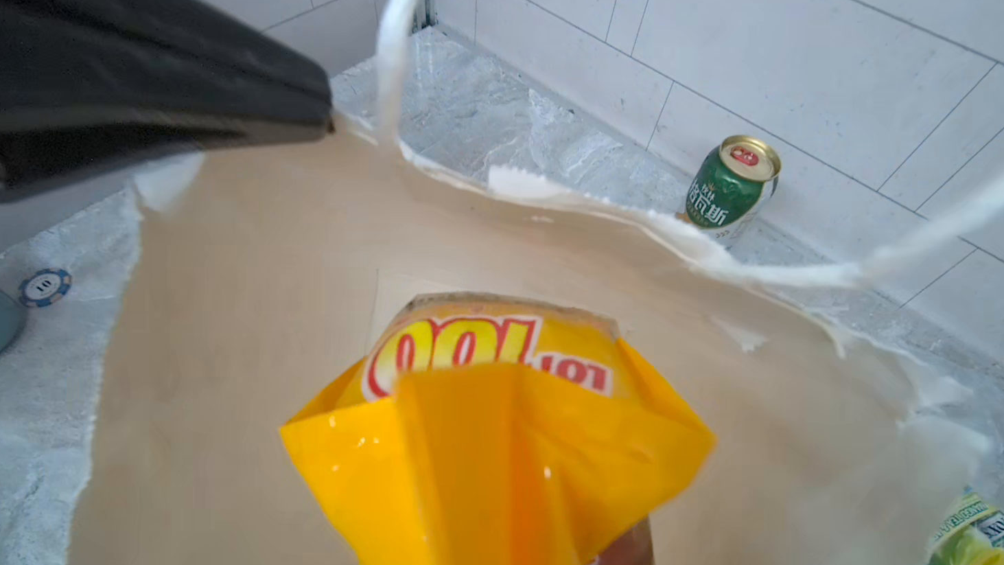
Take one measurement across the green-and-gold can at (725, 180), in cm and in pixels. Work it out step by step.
Physical size ≈ 6.1 cm
Edges: (702, 164), (761, 205)
Apparent size = √((761 − 702)² + (205 − 164)²) = 72 px
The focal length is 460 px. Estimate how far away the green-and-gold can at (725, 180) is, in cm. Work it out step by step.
Depth = focal length × physical size ÷ apparent size = 460 × 6.1 ÷ 72 = 39.0 cm
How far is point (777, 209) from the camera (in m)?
0.54
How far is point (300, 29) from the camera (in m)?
0.61
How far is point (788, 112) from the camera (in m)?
0.47
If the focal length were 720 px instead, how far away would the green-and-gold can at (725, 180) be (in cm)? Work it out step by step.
Depth = focal length × physical size ÷ apparent size = 720 × 6.1 ÷ 72 = 61.0 cm
